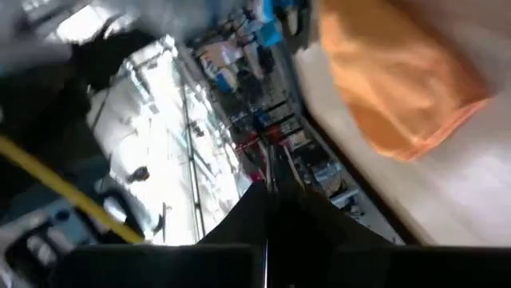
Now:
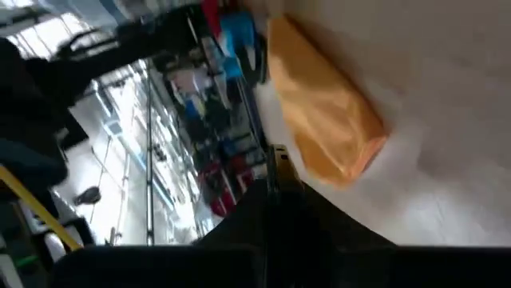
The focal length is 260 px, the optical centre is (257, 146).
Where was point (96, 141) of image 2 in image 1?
[138, 123]
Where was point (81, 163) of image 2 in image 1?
[128, 145]
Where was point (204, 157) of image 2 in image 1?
[239, 129]
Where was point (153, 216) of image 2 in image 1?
[198, 189]
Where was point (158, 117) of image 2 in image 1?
[192, 94]
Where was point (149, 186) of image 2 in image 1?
[191, 162]
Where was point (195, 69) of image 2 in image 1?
[223, 41]
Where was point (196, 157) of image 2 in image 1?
[232, 130]
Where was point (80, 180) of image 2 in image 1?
[129, 160]
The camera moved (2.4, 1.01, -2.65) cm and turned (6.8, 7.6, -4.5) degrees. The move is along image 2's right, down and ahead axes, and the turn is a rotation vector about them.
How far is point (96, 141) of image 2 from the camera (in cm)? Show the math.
Same point in image 1: (138, 123)
Lens distortion: small
With the camera's turn undone = (138, 123) rotated by (-6.8, -7.6, 4.5) degrees = (95, 142)
Disparity in x = 95 - 96 = -1 px, too small to triangulate
Depth: about 425.2 cm
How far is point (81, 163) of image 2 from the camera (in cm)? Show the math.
Same point in image 1: (128, 145)
Lens distortion: small
With the camera's turn undone = (128, 145) rotated by (-6.8, -7.6, 4.5) degrees = (80, 165)
Disparity in y = 165 - 163 = 2 px, too small to triangulate
Depth: about 379.6 cm
